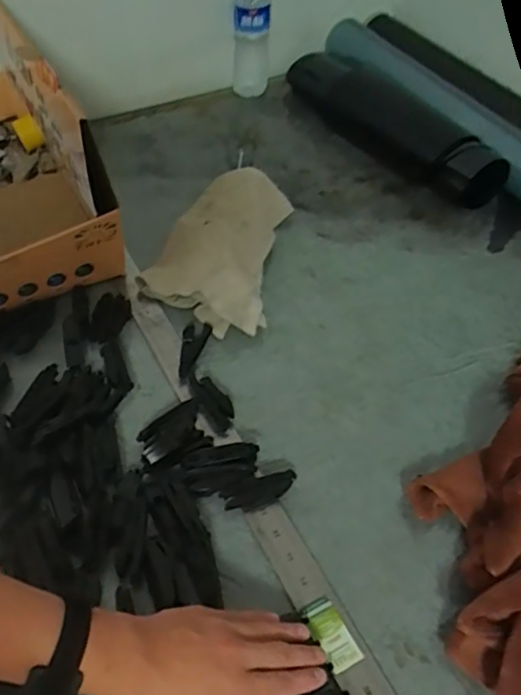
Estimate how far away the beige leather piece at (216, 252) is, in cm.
82.8
